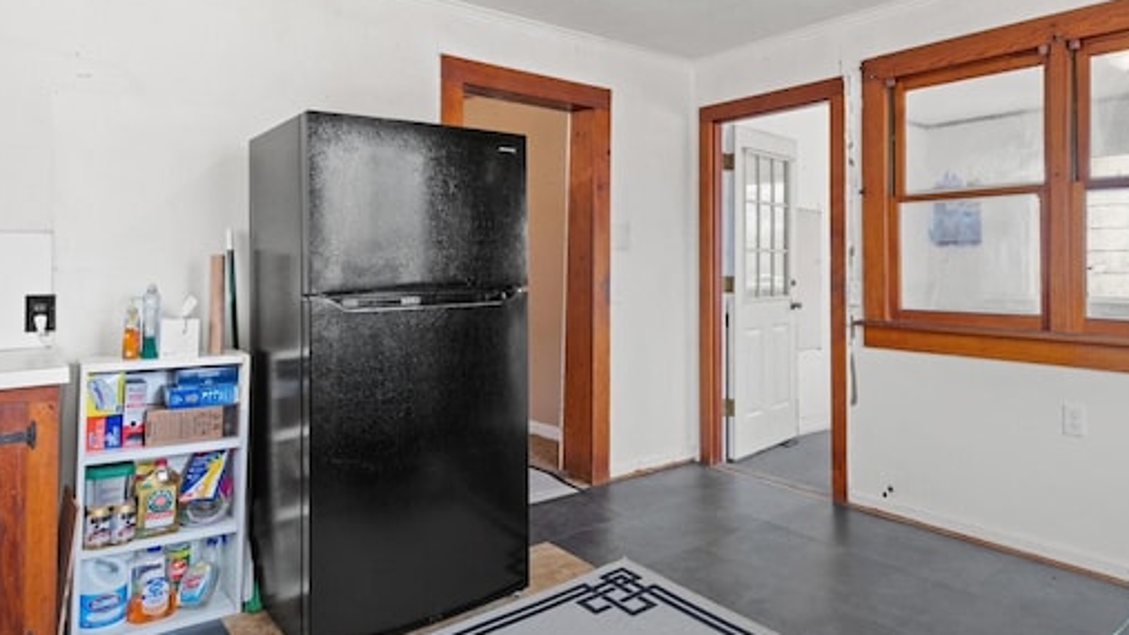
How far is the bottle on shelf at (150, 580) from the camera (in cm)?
240.4
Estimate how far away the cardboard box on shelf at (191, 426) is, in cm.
238.9
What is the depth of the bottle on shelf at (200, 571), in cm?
252.5
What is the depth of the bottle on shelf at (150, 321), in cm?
244.5
